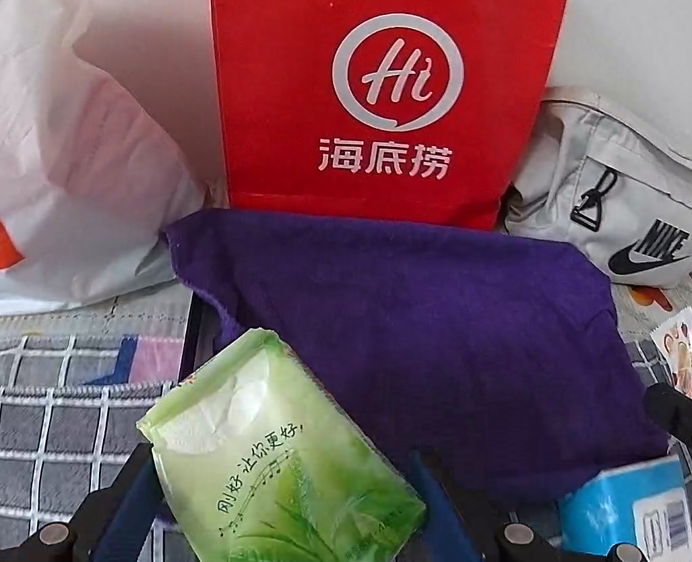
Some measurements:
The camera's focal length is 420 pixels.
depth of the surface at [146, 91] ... 30.4 centimeters.
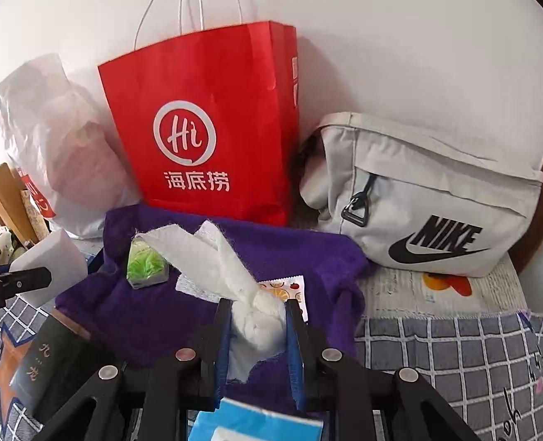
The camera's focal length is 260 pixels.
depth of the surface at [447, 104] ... 28.3 centimeters.
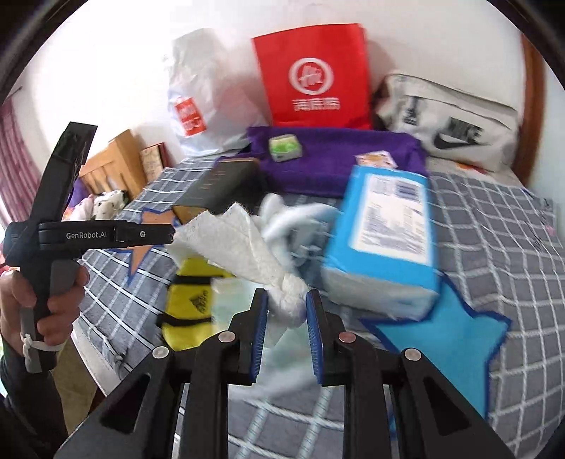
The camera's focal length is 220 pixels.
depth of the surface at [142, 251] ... 29.0 centimeters.
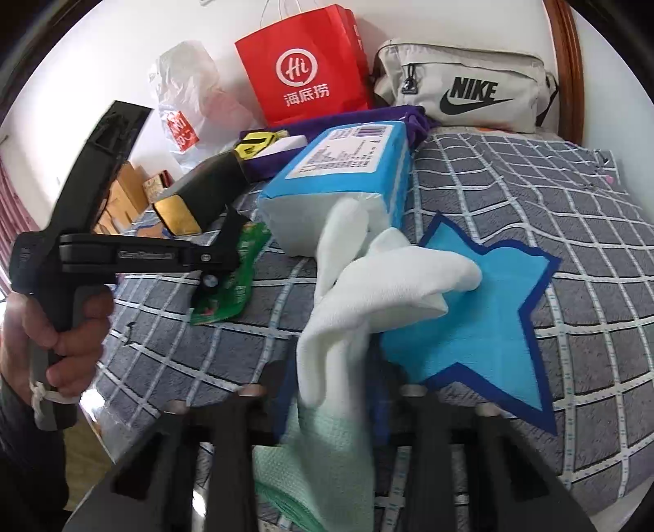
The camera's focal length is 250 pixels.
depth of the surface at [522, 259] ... 12.4 centimeters.
